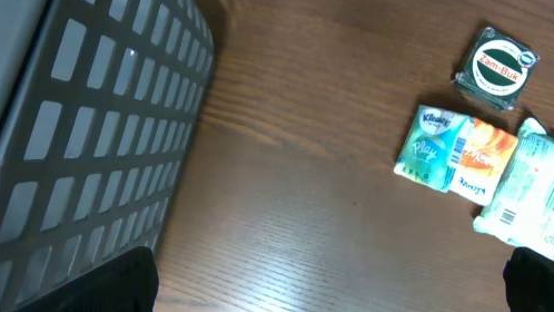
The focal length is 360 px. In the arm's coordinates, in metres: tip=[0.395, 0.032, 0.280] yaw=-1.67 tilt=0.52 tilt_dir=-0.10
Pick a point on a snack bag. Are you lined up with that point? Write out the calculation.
Snack bag: pixel (521, 217)
Spot straight below the gripper: (326, 190)
Offset right in the picture ≈ 0.189 m
Offset up in the picture ≈ -0.022 m
Picture right, in the arm's axes = (cos(yaw), sin(yaw)) = (cos(-1.67), sin(-1.67)) = (-0.099, -0.995)
Picture up, in the arm's axes = (-sin(yaw), cos(yaw)) = (0.995, -0.099)
Move = offset right * picture right + offset up * picture up = 0.189 * (-0.099, -0.995) + (-0.022) * (0.995, -0.099) = (-0.041, -0.186) m
New position = tip + move = (0.395, 0.032) + (-0.041, -0.186) = (0.354, -0.154) m
Distance to move = sqrt((-0.041)^2 + (-0.186)^2) = 0.190 m
Lined up (within 0.02 m)? 0.190 >= 0.02, so no
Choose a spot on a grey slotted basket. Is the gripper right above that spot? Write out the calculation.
Grey slotted basket: pixel (94, 135)
Spot straight below the gripper: (326, 190)
Offset right in the picture ≈ -0.126 m
Offset up in the picture ≈ 0.042 m
Picture right, in the arm's axes = (cos(yaw), sin(yaw)) = (cos(-1.67), sin(-1.67)) = (-0.099, -0.995)
Picture up, in the arm's axes = (-sin(yaw), cos(yaw)) = (0.995, -0.099)
Move = offset right * picture right + offset up * picture up = -0.126 * (-0.099, -0.995) + 0.042 * (0.995, -0.099) = (0.054, 0.121) m
New position = tip + move = (0.395, 0.032) + (0.054, 0.121) = (0.449, 0.153) m
Distance to move = sqrt(0.054^2 + 0.121^2) = 0.133 m
Lined up (within 0.02 m)? 0.133 >= 0.02, so no
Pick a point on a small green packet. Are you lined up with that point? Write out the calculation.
Small green packet: pixel (501, 61)
Spot straight below the gripper: (326, 190)
Offset right in the picture ≈ 0.173 m
Offset up in the picture ≈ 0.131 m
Picture right, in the arm's axes = (cos(yaw), sin(yaw)) = (cos(-1.67), sin(-1.67)) = (-0.099, -0.995)
Picture up, in the arm's axes = (-sin(yaw), cos(yaw)) = (0.995, -0.099)
Move = offset right * picture right + offset up * picture up = 0.173 * (-0.099, -0.995) + 0.131 * (0.995, -0.099) = (0.113, -0.185) m
New position = tip + move = (0.395, 0.032) + (0.113, -0.185) = (0.508, -0.153) m
Distance to move = sqrt(0.113^2 + (-0.185)^2) = 0.217 m
Lined up (within 0.02 m)? 0.217 >= 0.02, so no
